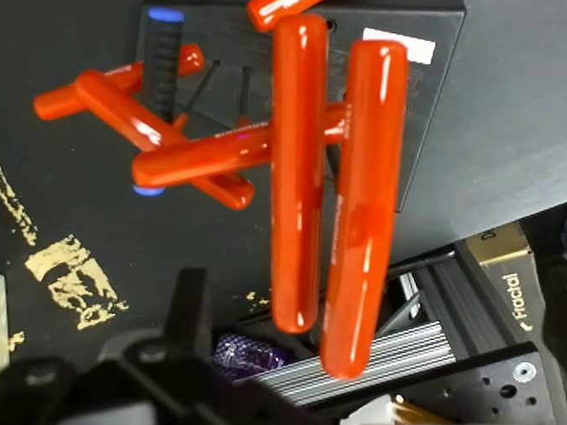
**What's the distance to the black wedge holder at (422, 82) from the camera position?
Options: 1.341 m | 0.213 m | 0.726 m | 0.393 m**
0.393 m

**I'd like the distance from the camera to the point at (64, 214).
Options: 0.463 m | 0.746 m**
0.463 m

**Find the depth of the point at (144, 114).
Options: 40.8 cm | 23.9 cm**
23.9 cm

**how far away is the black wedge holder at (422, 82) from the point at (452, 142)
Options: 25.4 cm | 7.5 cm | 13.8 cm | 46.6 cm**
7.5 cm

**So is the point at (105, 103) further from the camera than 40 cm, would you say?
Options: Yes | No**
No

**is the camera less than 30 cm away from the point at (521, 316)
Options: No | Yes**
No

